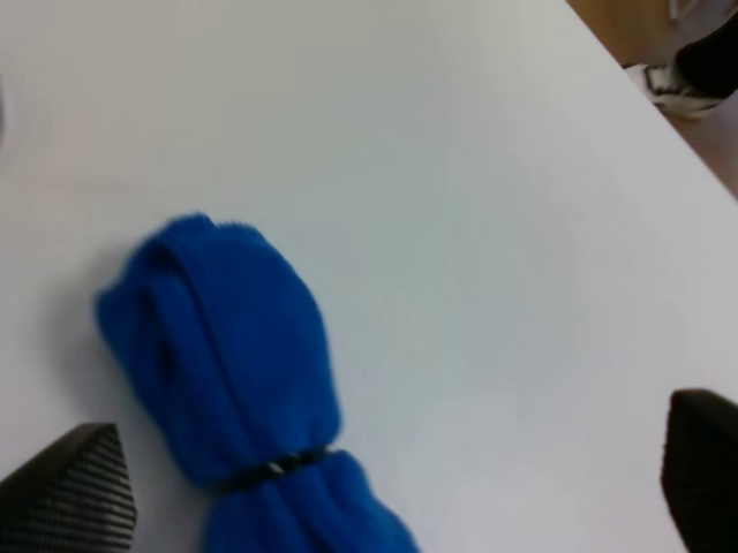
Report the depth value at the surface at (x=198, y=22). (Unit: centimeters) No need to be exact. 31 cm
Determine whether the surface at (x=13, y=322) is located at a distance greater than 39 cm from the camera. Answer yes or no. No
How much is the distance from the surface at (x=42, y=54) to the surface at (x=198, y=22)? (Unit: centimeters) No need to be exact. 7 cm
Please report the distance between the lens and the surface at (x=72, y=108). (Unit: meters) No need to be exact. 0.27 m
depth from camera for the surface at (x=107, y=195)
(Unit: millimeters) 264 mm
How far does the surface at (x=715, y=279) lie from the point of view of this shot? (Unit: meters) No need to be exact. 0.39 m
